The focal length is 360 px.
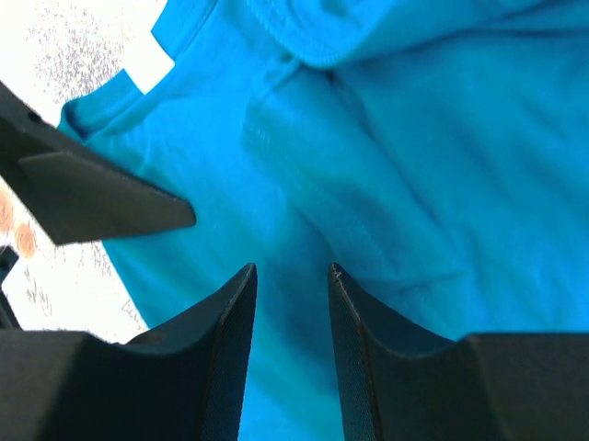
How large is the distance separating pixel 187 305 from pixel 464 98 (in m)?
0.16

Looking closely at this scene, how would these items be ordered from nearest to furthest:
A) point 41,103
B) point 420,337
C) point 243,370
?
point 420,337
point 243,370
point 41,103

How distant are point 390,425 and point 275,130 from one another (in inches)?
4.73

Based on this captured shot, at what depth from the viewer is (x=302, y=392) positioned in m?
0.17

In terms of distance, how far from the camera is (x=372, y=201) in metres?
0.14

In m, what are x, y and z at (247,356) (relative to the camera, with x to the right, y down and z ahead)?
(-0.016, 0.043, 0.117)

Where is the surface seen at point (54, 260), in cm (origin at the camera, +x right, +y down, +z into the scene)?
(-17.4, 2.6, 25.9)

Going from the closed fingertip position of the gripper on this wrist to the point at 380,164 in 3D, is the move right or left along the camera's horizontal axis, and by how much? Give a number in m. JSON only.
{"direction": "right", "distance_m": 0.034}

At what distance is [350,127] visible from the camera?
0.14 m

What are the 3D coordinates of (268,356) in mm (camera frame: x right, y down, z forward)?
(-13, 62, 171)

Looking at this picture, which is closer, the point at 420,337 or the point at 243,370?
the point at 420,337

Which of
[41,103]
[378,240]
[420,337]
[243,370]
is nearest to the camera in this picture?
[420,337]

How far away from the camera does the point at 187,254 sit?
19.0 centimetres

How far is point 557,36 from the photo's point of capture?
11.3 centimetres

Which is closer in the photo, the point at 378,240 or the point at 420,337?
the point at 420,337

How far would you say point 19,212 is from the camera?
0.891 ft

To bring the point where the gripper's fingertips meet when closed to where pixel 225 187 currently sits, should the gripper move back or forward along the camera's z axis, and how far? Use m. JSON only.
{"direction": "forward", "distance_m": 0.022}

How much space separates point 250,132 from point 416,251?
8.7 centimetres

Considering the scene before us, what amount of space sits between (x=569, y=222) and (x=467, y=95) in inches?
2.11

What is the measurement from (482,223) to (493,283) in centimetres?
2.1

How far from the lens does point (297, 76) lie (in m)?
0.15

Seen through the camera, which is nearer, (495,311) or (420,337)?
(420,337)

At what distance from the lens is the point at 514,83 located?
0.387 feet

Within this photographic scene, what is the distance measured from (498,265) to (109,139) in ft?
0.66

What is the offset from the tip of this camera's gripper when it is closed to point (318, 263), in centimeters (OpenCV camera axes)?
(1.2, -0.3, 0.7)

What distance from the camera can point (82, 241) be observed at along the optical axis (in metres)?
0.19

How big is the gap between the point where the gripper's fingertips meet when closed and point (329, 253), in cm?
1.8
